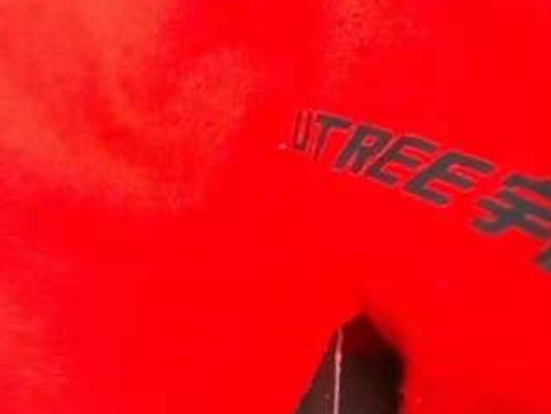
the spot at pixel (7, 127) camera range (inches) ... 4.8
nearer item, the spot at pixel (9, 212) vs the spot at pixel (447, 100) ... spot at pixel (447, 100)
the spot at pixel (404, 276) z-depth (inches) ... 2.7
